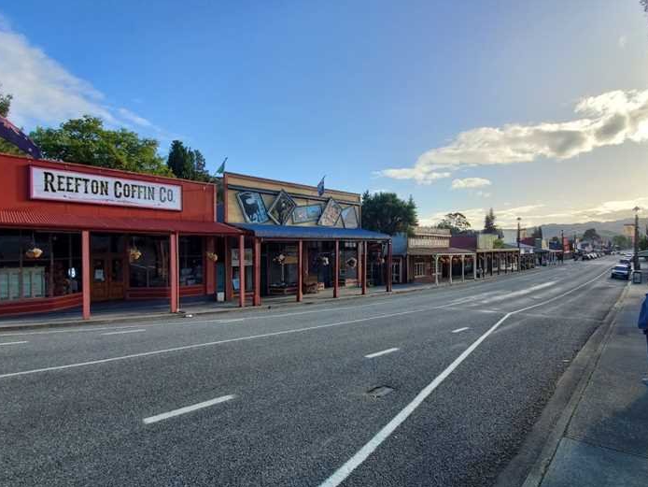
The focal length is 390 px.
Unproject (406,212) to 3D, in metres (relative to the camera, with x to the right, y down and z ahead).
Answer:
(13.60, -4.97, 63.91)

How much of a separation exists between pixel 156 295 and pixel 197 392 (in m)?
15.7

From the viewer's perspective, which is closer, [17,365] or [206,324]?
[17,365]

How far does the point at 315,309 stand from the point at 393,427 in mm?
13496

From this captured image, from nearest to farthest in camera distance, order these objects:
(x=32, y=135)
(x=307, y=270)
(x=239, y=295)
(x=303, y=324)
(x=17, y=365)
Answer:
(x=17, y=365) < (x=303, y=324) < (x=239, y=295) < (x=307, y=270) < (x=32, y=135)

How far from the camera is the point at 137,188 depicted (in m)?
18.8

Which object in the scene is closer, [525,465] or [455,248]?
[525,465]

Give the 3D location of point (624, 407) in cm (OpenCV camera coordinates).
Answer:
(443, 242, 559)

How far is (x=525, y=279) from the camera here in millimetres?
39872

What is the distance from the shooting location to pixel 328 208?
28.3 metres

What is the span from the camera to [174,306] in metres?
16.8

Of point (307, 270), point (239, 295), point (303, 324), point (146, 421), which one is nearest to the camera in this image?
point (146, 421)

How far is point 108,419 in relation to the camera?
17.3ft

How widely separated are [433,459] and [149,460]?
312cm

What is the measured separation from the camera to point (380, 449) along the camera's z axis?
14.7ft

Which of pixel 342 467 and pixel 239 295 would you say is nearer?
pixel 342 467

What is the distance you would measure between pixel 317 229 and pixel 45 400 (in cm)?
2045

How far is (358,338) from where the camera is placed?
10757 millimetres

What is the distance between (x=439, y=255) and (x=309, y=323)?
28015 mm

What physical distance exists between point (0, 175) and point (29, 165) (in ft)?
3.25

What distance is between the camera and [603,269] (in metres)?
61.3

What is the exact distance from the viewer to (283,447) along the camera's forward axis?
449 cm

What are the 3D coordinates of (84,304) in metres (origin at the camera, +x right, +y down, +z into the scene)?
(-8.85, 2.27, 14.60)
